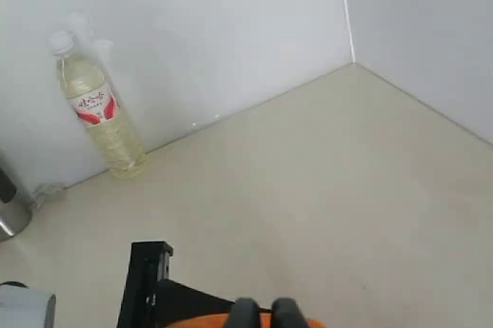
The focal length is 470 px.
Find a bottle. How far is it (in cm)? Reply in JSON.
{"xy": [85, 85], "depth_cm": 65.3}
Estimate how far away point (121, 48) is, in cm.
67.7
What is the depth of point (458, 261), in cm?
45.4
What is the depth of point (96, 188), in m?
0.751
